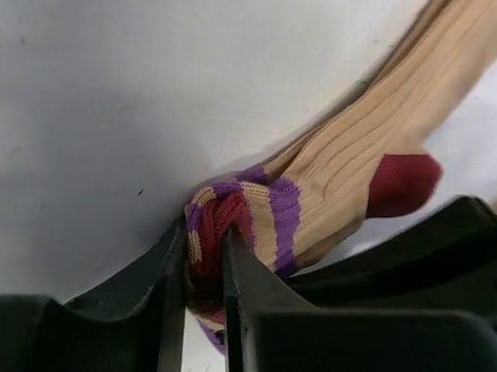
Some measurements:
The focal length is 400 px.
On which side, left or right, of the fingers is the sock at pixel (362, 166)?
Right.
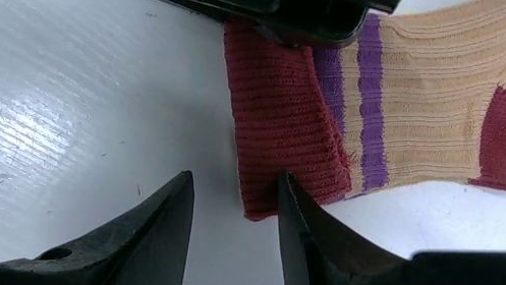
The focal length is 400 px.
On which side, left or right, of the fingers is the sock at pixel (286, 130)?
Right.
